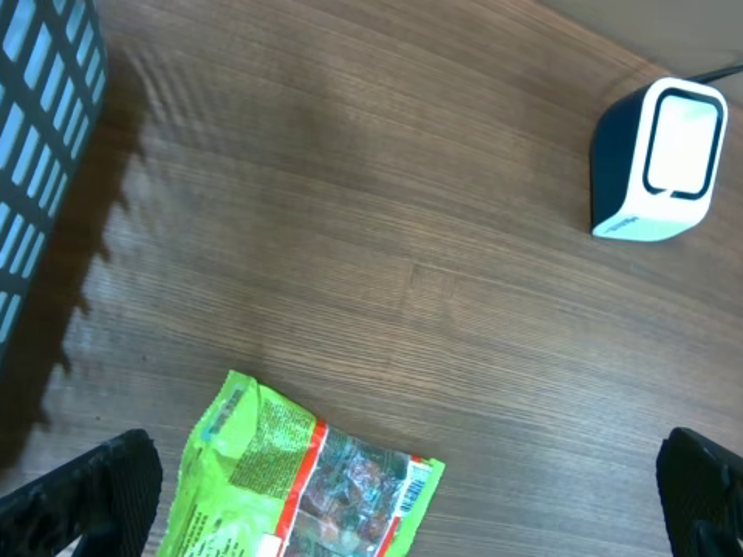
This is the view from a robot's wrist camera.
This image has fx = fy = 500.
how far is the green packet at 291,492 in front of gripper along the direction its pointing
15.6 centimetres.
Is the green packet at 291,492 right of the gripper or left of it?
Left.
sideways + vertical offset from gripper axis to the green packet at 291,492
Left: 7.6 centimetres; down: 19.0 centimetres.
